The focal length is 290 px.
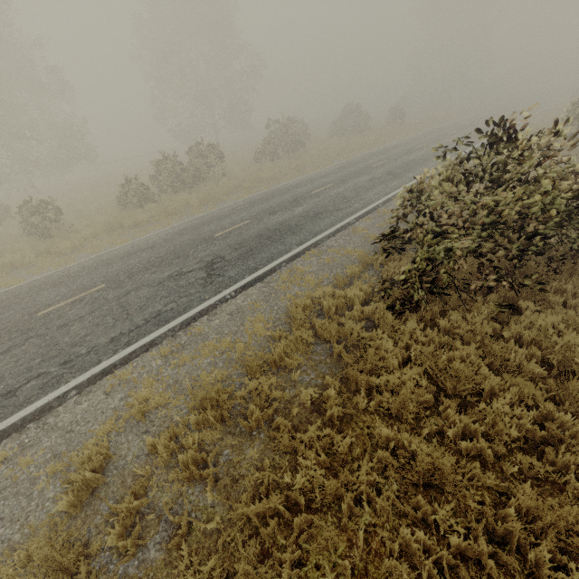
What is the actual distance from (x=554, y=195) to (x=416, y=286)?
233 cm

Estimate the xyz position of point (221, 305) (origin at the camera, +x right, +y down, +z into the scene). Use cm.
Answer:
(-175, 41, 742)

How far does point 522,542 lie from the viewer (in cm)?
303

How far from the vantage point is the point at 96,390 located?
555 cm

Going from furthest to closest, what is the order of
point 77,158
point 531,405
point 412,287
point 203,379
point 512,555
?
point 77,158
point 412,287
point 203,379
point 531,405
point 512,555

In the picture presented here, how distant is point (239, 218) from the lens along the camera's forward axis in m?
12.7

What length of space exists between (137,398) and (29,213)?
14307 mm

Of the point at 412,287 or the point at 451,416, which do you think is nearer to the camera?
the point at 451,416

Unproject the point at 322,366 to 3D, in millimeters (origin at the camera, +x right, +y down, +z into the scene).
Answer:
(613, 1435, 5371)

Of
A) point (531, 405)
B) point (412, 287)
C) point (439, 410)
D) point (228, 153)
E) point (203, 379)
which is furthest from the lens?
point (228, 153)

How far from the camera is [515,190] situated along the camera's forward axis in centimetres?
449

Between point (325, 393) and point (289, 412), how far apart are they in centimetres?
66

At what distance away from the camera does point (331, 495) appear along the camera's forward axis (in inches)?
138

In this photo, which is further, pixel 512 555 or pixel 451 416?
pixel 451 416

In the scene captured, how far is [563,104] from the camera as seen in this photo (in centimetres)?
3161

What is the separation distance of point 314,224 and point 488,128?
22.9 m

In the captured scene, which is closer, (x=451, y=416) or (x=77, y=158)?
(x=451, y=416)

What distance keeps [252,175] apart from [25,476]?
20.9 metres

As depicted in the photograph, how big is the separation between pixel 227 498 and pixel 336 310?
4.01 meters

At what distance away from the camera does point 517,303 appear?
586 centimetres

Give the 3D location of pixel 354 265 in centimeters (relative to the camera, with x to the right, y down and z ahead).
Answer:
(183, -68, 820)
